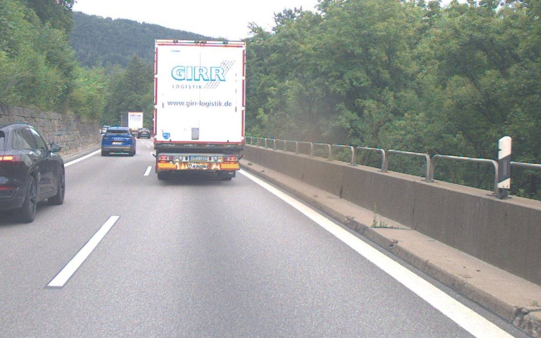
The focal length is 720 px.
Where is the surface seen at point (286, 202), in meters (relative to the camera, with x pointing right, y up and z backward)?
(0.36, -0.71, -16.48)

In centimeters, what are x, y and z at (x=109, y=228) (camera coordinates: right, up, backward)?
(-257, -92, -1146)

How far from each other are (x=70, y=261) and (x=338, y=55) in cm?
3308

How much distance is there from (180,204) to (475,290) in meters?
9.30

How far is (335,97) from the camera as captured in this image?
4567cm

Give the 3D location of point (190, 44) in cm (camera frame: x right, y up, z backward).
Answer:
(-217, 322, -1936)

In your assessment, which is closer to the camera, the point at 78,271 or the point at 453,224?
the point at 78,271

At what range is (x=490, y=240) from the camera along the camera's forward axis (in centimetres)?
848

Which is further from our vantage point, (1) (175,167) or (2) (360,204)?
(1) (175,167)

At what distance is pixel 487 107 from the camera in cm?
2445

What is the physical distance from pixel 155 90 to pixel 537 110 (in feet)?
31.6

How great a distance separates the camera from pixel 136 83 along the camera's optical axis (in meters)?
19.2

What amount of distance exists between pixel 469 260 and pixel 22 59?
2432cm

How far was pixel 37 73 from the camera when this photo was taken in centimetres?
3035

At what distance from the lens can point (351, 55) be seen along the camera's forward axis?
42.0m

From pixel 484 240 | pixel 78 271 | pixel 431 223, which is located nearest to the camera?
pixel 78 271

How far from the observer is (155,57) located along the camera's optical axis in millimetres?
18953

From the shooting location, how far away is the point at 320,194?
16999 mm

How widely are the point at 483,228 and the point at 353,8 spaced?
101ft

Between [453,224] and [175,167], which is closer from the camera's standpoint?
[453,224]

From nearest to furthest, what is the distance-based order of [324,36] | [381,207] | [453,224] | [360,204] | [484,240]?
[484,240] → [453,224] → [381,207] → [360,204] → [324,36]

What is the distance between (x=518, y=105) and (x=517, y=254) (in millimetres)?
14781

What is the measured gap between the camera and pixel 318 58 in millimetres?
40804
